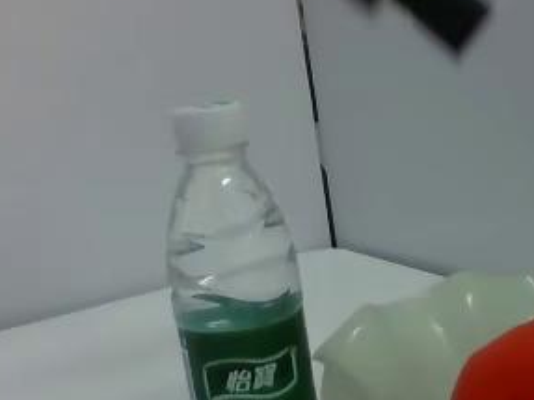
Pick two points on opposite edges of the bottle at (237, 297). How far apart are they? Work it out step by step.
True size ≈ 5.8 cm
Edges: (173, 307), (300, 289)
Apparent size = √((300 − 173)² + (307 − 289)²) = 128 px
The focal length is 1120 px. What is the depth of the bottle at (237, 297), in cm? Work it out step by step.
Depth = focal length × true size / apparent size = 1120 × 5.8 / 128 = 50.8 cm
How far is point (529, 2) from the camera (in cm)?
69.4
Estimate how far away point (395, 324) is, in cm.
58.5
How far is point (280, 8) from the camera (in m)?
0.919
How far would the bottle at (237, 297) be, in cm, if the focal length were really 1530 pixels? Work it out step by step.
Depth = focal length × true size / apparent size = 1530 × 5.8 / 128 = 69.3 cm
